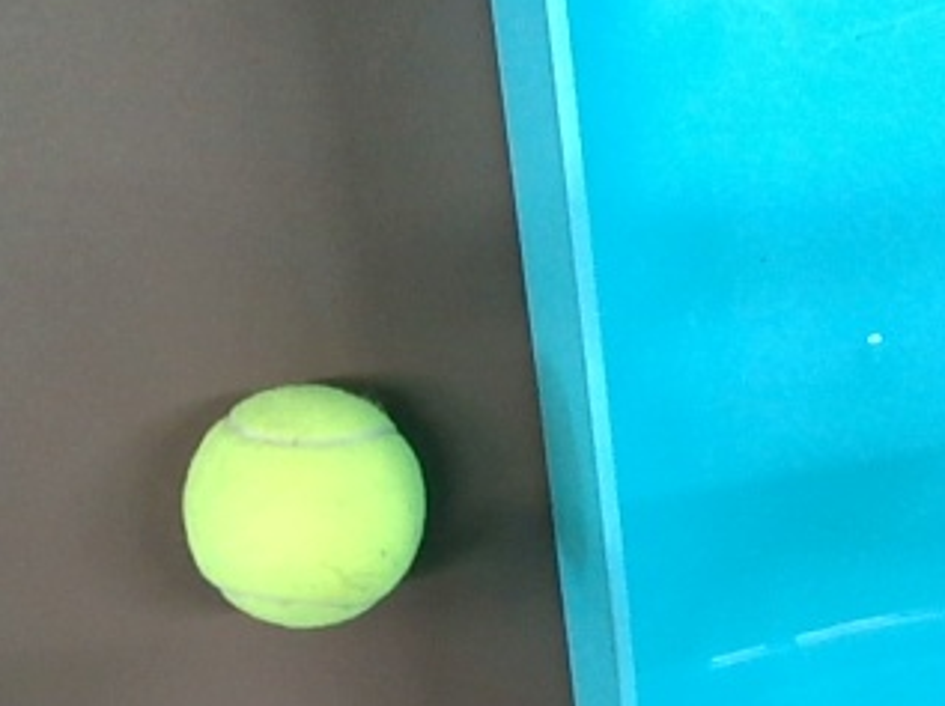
Tell me how wide the tennis ball is.
about 6.3 cm
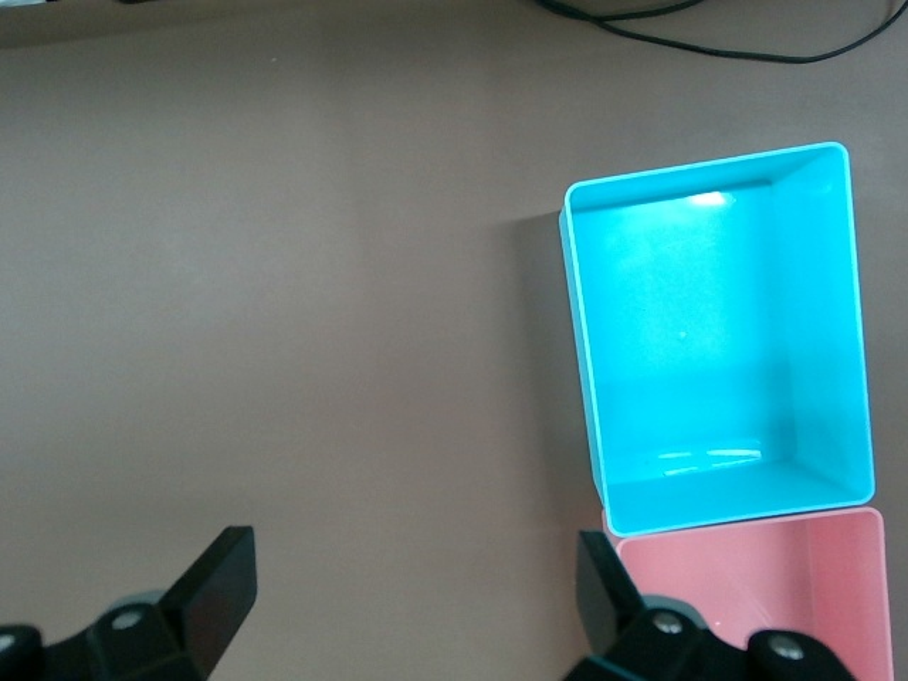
Tell me how wide the blue bin at (714,270) is.
about 24.2 cm
